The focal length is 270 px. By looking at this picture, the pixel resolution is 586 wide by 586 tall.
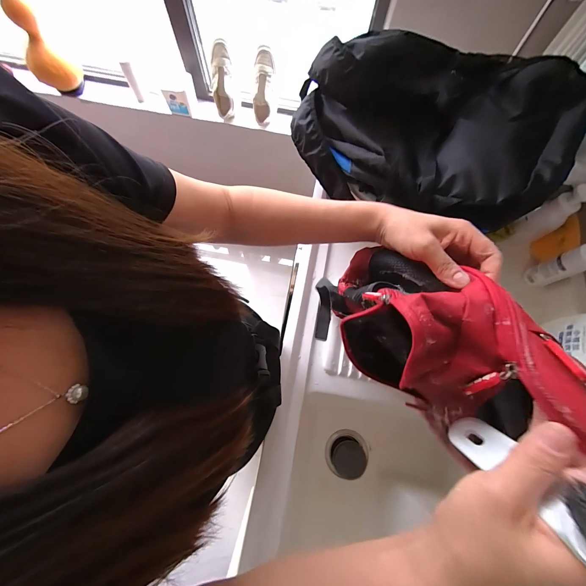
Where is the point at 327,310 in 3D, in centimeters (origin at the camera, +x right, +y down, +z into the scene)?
(7.7, 3.9, 59.4)

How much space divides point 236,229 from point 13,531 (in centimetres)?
33.3

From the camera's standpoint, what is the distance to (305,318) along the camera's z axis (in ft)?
1.90

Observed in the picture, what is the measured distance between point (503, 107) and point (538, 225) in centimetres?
28.3

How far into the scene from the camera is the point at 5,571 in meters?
0.11

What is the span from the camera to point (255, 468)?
61.1 centimetres

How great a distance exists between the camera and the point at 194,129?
1.19m

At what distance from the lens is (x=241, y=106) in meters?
1.19

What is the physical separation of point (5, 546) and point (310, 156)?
2.037ft

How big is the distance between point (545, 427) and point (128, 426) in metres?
0.26

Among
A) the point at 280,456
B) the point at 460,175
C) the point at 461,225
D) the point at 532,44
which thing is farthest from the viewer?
the point at 532,44

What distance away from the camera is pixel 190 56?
1051 millimetres

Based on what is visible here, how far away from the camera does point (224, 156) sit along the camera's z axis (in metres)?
1.25

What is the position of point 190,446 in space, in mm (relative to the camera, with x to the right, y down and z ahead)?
(-75, 113, 198)

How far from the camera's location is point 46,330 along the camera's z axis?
0.482ft

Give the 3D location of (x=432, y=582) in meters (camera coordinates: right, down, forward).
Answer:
(0.091, 0.187, 0.175)

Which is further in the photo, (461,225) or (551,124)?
(551,124)

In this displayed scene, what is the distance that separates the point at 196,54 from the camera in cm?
104.5

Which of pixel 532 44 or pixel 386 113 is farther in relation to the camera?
pixel 532 44

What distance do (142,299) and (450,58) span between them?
715 mm

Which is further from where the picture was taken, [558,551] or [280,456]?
[280,456]

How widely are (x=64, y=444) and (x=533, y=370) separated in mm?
298

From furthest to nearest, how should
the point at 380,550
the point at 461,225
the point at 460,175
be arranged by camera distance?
the point at 460,175 > the point at 461,225 > the point at 380,550
